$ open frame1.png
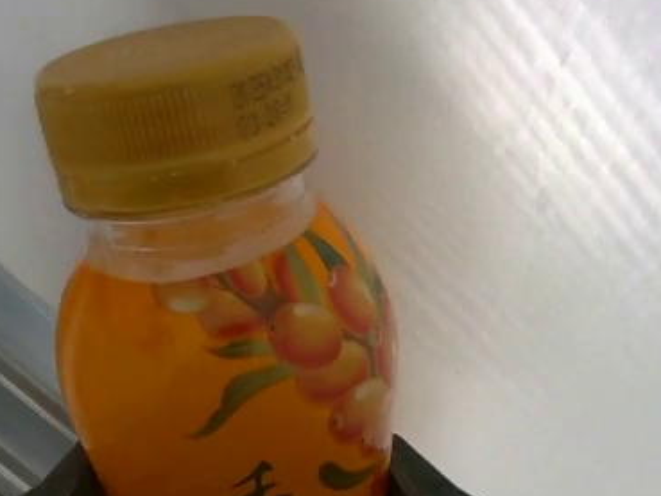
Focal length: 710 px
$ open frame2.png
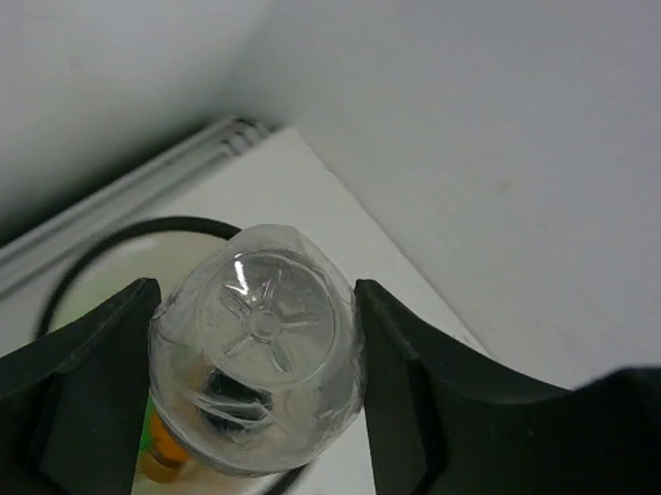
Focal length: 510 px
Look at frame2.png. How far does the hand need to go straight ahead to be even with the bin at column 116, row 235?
12.9 centimetres
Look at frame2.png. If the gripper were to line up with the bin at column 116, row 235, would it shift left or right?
left
